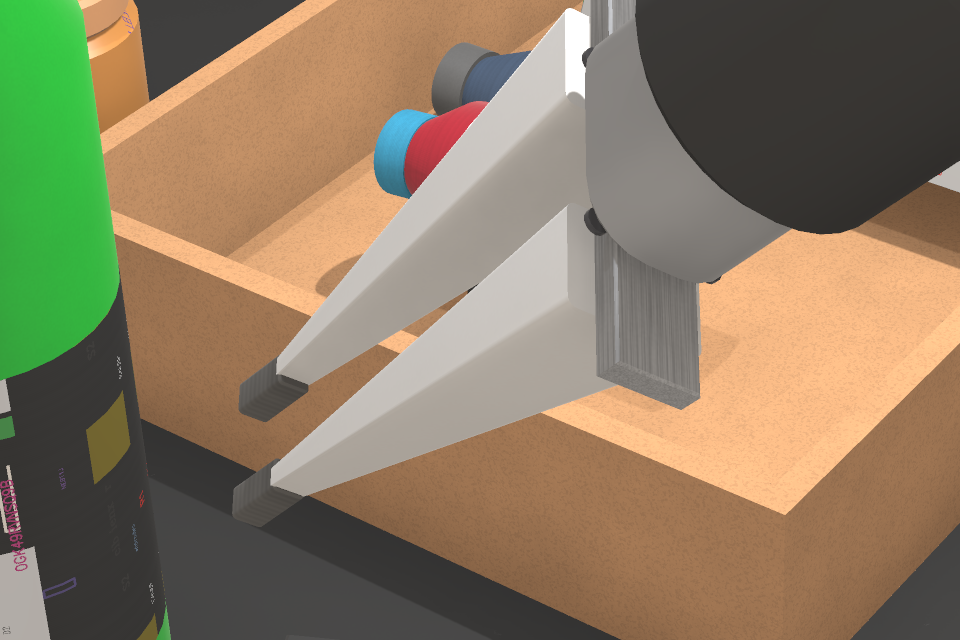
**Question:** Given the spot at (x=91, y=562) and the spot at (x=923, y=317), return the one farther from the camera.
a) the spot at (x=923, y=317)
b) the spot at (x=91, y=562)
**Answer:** a

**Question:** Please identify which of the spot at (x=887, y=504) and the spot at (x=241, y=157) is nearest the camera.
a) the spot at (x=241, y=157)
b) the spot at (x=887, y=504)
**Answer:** b

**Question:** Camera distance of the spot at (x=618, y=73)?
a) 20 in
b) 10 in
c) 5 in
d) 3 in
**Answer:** a

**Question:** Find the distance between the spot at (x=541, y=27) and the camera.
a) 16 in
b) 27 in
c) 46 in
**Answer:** c

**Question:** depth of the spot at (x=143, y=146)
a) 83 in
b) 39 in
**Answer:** b

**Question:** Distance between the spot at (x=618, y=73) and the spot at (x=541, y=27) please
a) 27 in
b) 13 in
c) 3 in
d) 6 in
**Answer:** a

